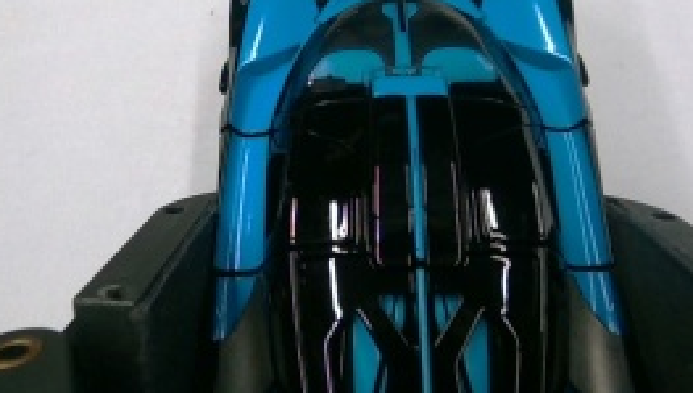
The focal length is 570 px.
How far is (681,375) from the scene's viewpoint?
0.222ft

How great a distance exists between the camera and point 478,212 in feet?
0.254

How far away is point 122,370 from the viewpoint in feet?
0.205

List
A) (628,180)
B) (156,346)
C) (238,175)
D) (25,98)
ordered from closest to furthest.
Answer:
(156,346) < (238,175) < (628,180) < (25,98)

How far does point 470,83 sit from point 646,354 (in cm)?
4.4

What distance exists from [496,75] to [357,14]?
2.5 centimetres

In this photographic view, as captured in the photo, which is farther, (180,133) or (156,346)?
(180,133)

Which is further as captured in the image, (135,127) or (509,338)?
(135,127)

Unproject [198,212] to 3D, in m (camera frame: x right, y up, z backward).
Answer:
(-0.021, -0.002, -0.083)

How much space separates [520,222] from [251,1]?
0.058 meters

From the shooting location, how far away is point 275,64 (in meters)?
0.092

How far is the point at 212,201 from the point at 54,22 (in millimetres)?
94

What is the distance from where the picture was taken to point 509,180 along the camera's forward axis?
3.14 inches

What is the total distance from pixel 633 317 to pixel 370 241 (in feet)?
0.122

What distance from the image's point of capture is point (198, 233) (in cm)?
7.7

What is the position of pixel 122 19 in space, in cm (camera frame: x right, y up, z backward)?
(-5.7, 4.5, -14.6)

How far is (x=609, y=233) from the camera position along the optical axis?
82 mm

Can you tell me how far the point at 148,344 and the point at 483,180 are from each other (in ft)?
0.156

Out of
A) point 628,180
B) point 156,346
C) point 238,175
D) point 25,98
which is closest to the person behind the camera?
point 156,346

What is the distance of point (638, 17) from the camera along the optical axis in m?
0.133

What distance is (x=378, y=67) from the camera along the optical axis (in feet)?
0.288

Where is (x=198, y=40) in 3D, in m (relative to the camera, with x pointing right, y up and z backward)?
(-0.036, 0.038, -0.141)
